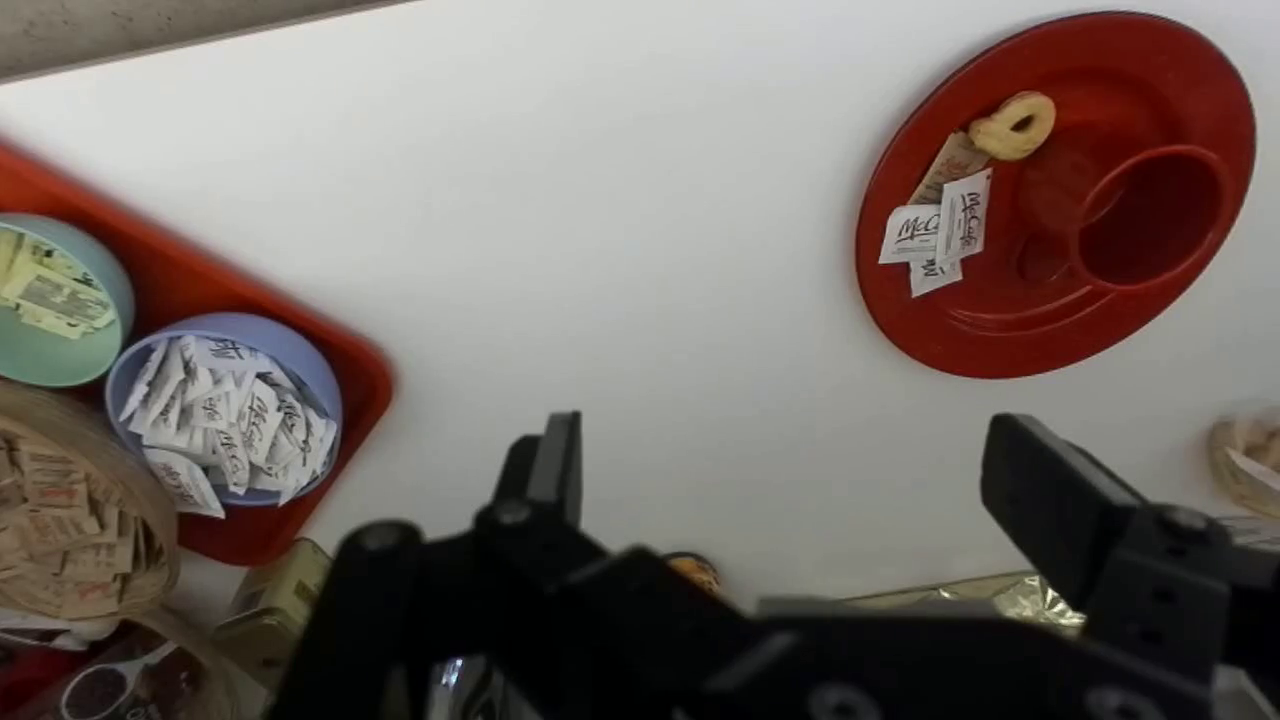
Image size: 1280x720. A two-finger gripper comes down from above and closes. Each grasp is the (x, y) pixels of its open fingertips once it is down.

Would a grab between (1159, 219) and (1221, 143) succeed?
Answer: No

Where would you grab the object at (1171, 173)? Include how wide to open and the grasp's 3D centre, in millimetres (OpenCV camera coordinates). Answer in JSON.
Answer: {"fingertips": [[1019, 260], [1092, 227]], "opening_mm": 47, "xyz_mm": [269, -78, 481]}

